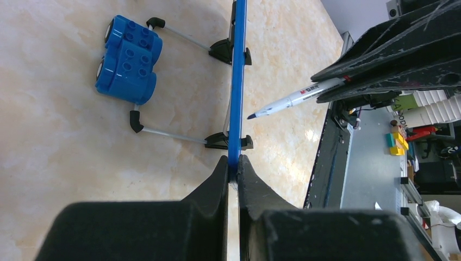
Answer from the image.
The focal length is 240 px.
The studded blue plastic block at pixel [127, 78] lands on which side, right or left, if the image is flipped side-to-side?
right

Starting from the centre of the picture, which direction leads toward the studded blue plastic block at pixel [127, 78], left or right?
left

